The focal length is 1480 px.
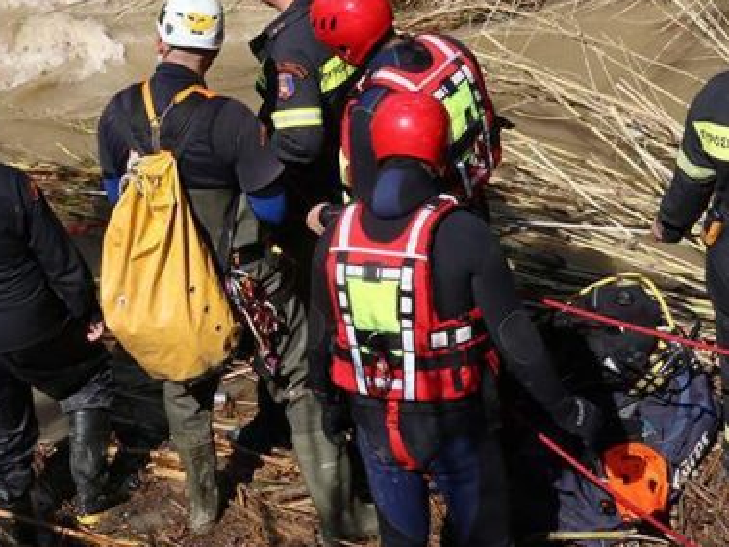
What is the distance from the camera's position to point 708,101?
14.3 ft

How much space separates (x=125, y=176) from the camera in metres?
4.85

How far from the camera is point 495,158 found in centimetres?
482

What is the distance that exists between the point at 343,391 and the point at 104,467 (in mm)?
1381

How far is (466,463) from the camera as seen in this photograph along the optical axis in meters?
4.09

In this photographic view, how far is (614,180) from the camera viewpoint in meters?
6.56

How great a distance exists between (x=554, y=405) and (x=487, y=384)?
216 millimetres

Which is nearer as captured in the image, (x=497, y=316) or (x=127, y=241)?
(x=497, y=316)

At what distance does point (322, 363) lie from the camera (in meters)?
4.22

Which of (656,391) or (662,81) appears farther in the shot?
(662,81)

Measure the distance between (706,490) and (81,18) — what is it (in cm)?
547

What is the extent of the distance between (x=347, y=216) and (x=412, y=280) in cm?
28

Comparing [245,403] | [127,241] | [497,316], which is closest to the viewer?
[497,316]

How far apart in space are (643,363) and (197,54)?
184cm

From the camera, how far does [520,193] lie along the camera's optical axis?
263 inches

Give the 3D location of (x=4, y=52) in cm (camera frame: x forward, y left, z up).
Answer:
(896, 222, 136)

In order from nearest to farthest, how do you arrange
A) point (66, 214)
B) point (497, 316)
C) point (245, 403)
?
point (497, 316) → point (245, 403) → point (66, 214)

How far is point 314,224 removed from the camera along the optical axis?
4706 millimetres

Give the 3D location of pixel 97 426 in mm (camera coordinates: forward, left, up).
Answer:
(5143, 936, -536)

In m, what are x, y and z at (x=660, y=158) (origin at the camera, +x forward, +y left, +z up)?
(6.60, -1.30, 0.50)

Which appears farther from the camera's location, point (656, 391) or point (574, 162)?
point (574, 162)

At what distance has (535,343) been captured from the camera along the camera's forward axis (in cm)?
396

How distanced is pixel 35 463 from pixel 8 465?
0.57 metres
